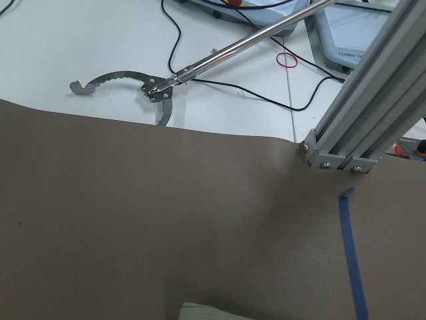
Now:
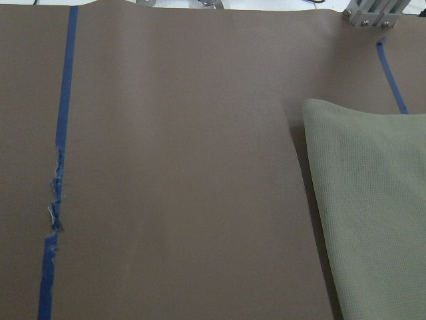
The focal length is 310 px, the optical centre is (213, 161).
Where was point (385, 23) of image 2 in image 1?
[356, 169]
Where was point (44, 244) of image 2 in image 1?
out of view
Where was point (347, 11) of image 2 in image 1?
[303, 144]
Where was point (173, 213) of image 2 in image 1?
out of view
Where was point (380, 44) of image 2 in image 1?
[344, 198]
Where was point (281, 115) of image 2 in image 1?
[159, 308]
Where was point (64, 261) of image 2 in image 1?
out of view
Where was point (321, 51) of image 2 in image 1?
[255, 200]
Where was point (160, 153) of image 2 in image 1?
out of view
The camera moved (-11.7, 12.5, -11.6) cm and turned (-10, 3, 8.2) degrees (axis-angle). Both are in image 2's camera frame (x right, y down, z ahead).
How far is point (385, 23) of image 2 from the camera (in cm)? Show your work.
Same point in image 1: (356, 169)
Lens distortion: small
With the camera's turn undone = (356, 169) rotated by (10, -3, -8.2) degrees = (335, 96)
Disparity in y = 96 - 23 = 73 px
Pixels from centre = 96 - 161 = -65 px
Depth = (focal length * move down - pixels from centre * move ahead) / disparity = (310 * 12.5 - (-65) * (-11.6)) / 73 = (3875 - 754) / 73 = 3121 / 73 = 42.8 cm
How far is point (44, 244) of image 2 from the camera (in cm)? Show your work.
Same point in image 1: out of view, so can't triangulate
Depth by eye ≈ 26.6 cm
